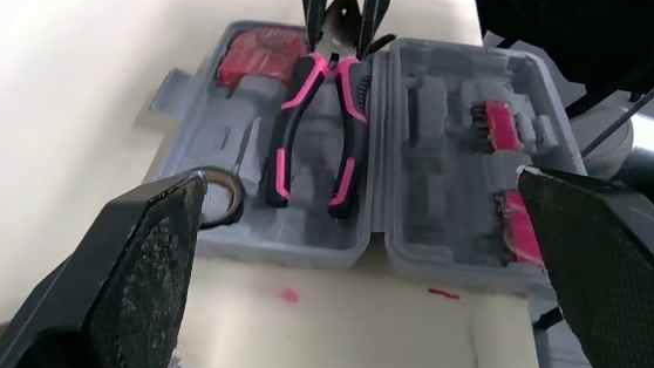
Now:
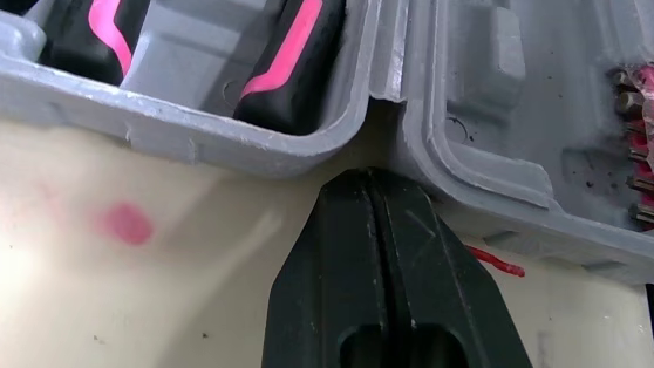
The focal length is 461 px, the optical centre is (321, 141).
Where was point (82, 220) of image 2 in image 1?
[273, 296]
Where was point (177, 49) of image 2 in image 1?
[295, 224]
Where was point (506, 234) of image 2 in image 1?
[435, 279]
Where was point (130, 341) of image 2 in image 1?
[298, 337]
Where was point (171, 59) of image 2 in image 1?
[293, 228]
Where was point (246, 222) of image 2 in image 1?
[333, 289]
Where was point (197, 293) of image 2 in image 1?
[319, 318]
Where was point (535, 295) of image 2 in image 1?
[465, 305]
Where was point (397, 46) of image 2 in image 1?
[380, 208]
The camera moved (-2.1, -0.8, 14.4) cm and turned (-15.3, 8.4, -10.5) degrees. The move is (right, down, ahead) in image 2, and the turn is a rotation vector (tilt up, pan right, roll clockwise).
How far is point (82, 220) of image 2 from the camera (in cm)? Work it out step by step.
In image 1: (273, 296)
Lens distortion: small
Corrected for the turn = (273, 296) rotated by (15.3, -8.4, 10.5) degrees = (191, 153)
Shift in x = 191 − 82 = 109 px
Pixels from centre = 191 − 321 = -130 px
Depth = (focal length × move right − pixels from centre × move ahead) / shift = (461 × (-2.1) − (-130) × 14.4) / 109 = (-968.1 − (-1872)) / 109 = 903.9 / 109 = 8.3 cm
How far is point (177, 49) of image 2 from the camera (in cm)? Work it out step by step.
In image 1: (295, 224)
Lens distortion: small
Corrected for the turn = (295, 224) rotated by (15.3, -8.4, 10.5) degrees = (223, 88)
Shift in x = 223 − 177 = 46 px
Pixels from centre = 223 − 321 = -98 px
Depth = (focal length × move right − pixels from centre × move ahead) / shift = (461 × (-2.1) − (-98) × 14.4) / 46 = (-968.1 − (-1411.2)) / 46 = 443.1 / 46 = 9.6 cm
